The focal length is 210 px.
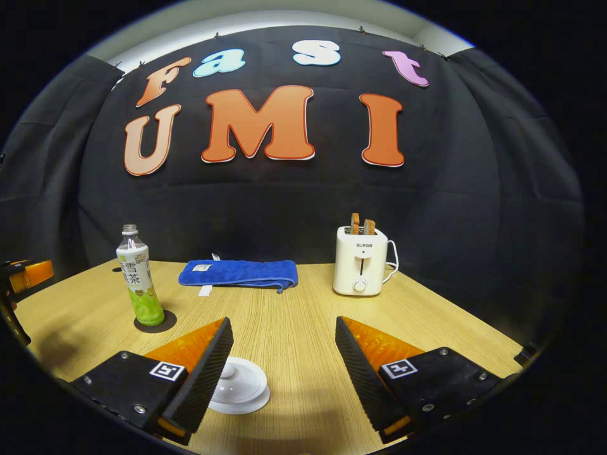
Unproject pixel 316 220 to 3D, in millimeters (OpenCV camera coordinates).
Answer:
(52, -30, 806)

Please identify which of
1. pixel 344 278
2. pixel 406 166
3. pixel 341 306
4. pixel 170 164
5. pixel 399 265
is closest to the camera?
pixel 341 306

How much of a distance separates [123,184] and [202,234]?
0.484m

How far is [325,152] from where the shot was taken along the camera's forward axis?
0.751 m

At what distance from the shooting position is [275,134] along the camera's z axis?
70.9 centimetres

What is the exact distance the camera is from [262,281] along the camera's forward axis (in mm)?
609

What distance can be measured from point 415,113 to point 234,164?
2.918 feet

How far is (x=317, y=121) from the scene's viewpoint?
716 millimetres

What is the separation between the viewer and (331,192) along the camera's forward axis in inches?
31.06

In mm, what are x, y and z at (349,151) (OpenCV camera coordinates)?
(194, -346, 761)

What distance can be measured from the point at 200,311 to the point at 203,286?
0.161 m

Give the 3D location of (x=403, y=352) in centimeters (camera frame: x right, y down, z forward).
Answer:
(5.9, 7.8, 8.4)

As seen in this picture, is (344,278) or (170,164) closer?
(344,278)

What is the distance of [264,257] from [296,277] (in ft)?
0.658

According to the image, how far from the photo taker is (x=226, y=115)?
2.169 ft

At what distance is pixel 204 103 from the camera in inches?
24.93

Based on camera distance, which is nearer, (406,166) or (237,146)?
(237,146)

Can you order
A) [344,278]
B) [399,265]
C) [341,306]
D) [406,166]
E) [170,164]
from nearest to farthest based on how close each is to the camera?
[341,306] → [344,278] → [170,164] → [406,166] → [399,265]

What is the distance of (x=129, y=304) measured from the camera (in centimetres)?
35.5

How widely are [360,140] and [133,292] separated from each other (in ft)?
3.018

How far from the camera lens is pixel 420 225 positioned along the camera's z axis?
84.8cm

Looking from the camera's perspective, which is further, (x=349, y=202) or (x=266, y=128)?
(x=349, y=202)

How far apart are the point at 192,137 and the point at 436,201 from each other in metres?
1.094
